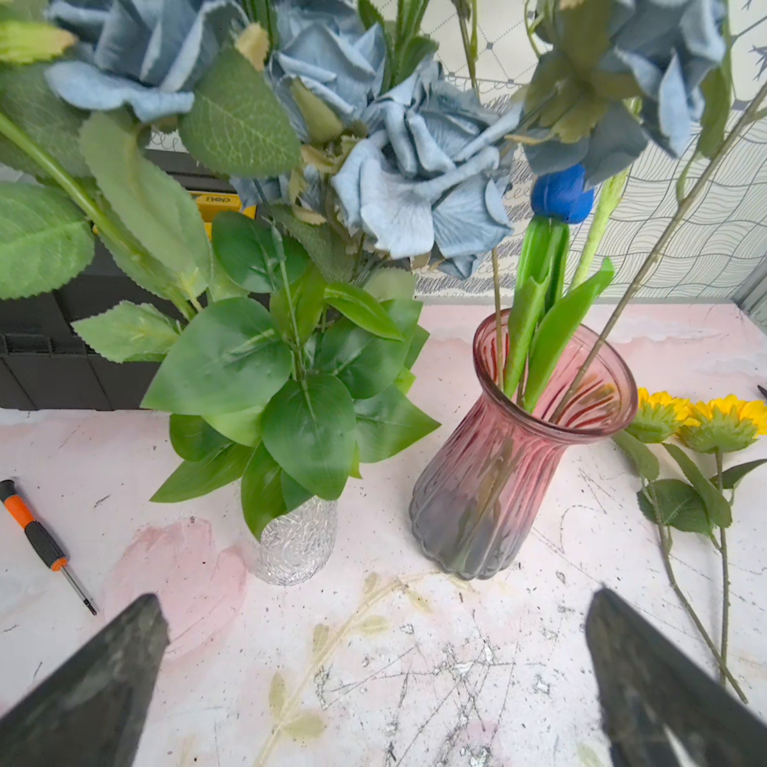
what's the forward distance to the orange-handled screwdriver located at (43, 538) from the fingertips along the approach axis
7.6 in from the fingertips.
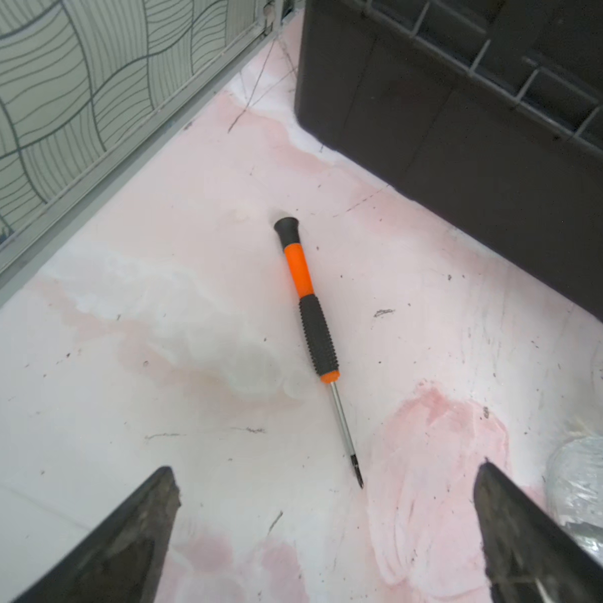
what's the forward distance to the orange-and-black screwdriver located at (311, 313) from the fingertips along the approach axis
4.0 in from the fingertips.
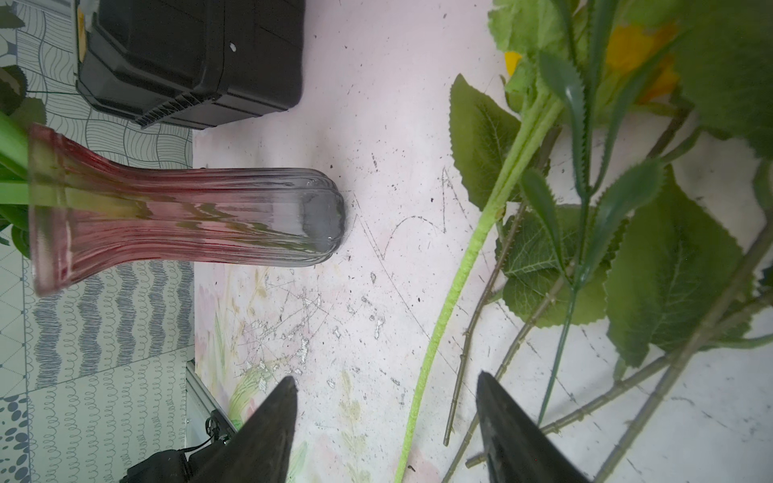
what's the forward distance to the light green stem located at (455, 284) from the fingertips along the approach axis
2.8 in from the fingertips.
